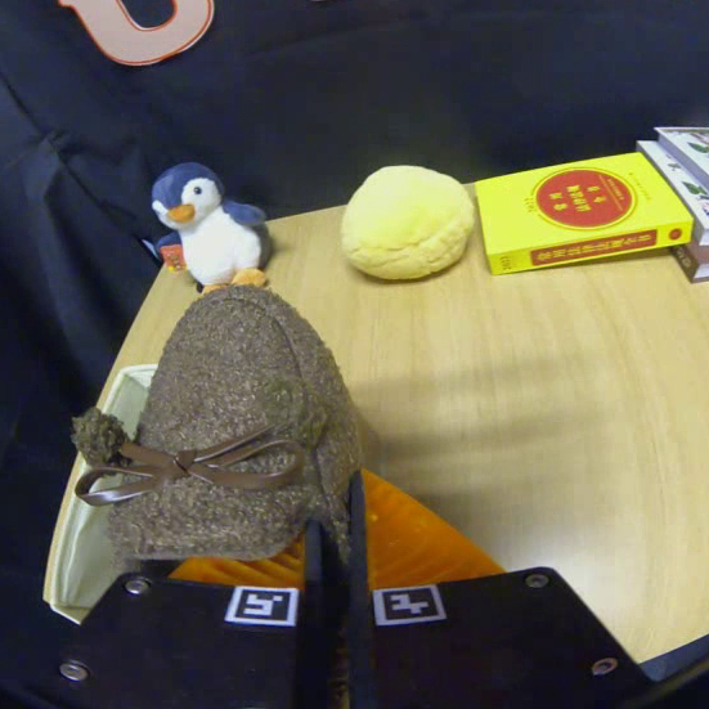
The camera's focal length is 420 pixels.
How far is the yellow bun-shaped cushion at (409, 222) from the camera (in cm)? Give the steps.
True size ≈ 15.5 cm
Endpoints: (342, 222), (474, 222)
Size in pixels = 474 − 342 = 132 px
Depth = focal length × true size ÷ size in pixels = 420 × 15.5 ÷ 132 = 49.3 cm
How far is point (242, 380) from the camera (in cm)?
14.3
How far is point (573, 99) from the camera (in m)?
0.52
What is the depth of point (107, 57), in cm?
58.0
